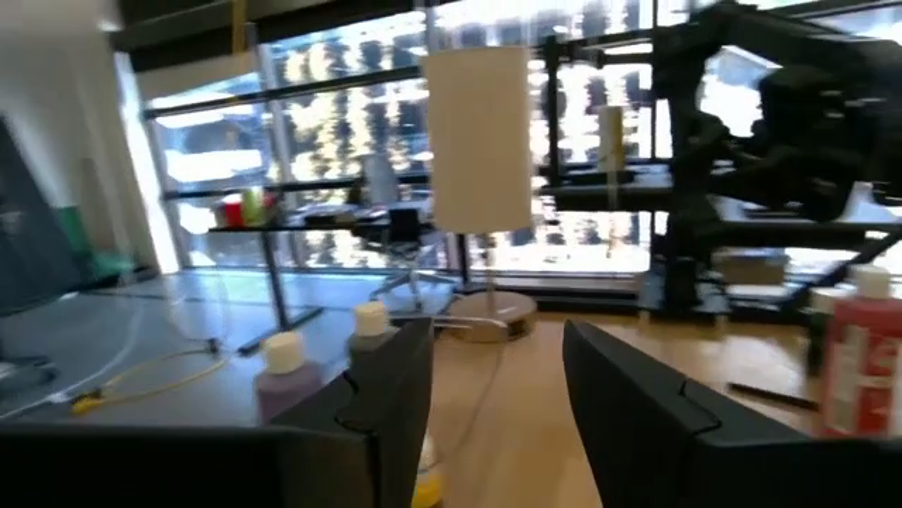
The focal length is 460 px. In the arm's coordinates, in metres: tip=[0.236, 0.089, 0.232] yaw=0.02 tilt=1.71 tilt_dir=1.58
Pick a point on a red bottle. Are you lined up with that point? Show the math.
Red bottle: at (866, 329)
Where the gripper would land, going straight down: below the image
Error right in the image ≈ 0.322 m
Error up in the image ≈ 0.252 m
Image right, in the arm's axes = (cos(yaw), sin(yaw)) = (cos(0.02), sin(0.02)) = (1.000, 0.020)
Image up, in the arm's axes = (-sin(yaw), cos(yaw)) = (-0.020, 1.000)
Move = error right × image right + error up × image up = 0.322 × (1.000, 0.020) + 0.252 × (-0.020, 1.000) = (0.317, 0.258) m
Target = tip + move = (0.236, 0.089) + (0.317, 0.258) = (0.553, 0.347) m
Length of the move = √(0.317² + 0.258²) = 0.409 m
Lined up (within 0.02 m)? 0.409 ≥ 0.02, so no
